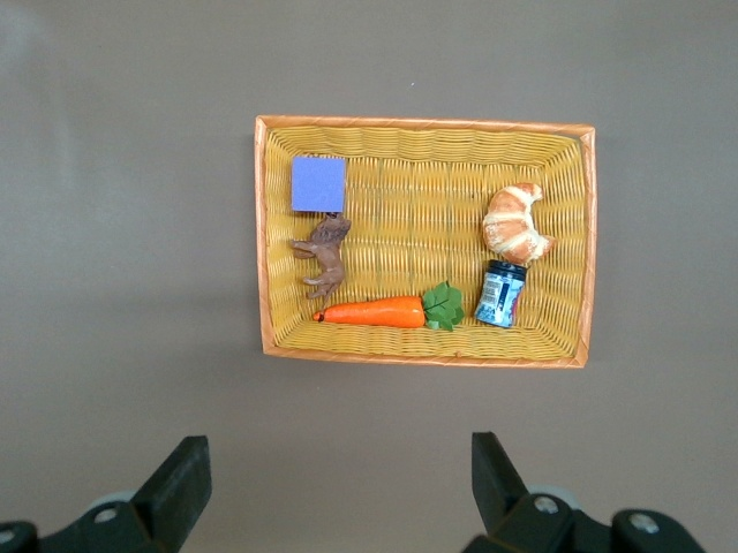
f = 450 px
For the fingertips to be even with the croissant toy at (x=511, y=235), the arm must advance 37.7 centimetres.
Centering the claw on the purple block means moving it 4.6 centimetres to the left and 13.3 centimetres up.
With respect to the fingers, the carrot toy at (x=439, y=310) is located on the right.
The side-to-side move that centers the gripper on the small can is 17.4 centimetres to the right.
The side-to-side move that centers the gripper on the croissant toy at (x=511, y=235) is 18.1 centimetres to the right.
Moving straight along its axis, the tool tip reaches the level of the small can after 38.0 centimetres.
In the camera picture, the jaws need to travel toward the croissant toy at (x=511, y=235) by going up.
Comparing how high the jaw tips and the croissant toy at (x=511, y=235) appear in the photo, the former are lower.
